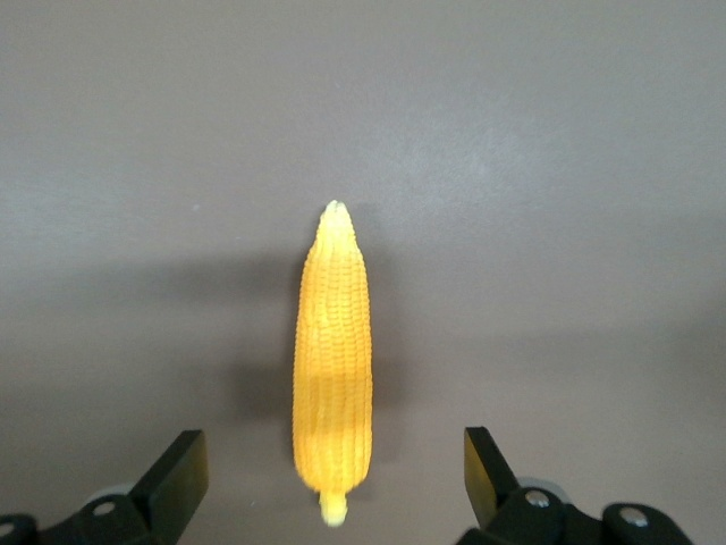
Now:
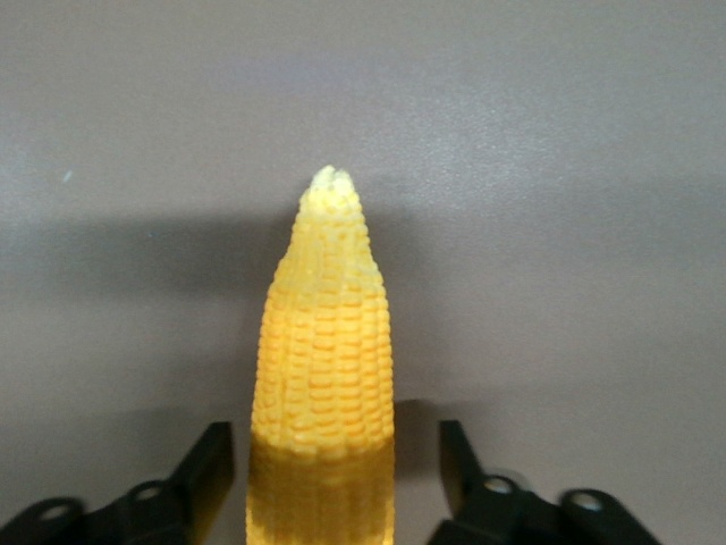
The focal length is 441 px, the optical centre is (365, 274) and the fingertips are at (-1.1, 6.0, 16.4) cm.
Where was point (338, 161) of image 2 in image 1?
[339, 197]
